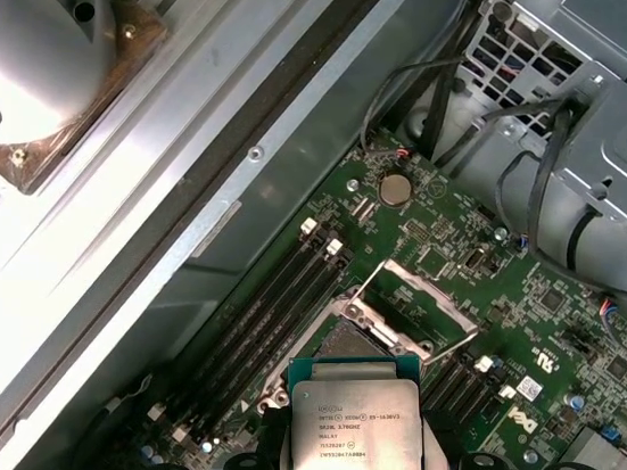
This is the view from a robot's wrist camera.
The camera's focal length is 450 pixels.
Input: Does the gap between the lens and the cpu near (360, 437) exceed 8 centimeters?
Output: Yes
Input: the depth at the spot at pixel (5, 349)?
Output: Looks like 31.7 centimeters.
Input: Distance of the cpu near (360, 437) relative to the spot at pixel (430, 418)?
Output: About 2.4 centimeters apart.
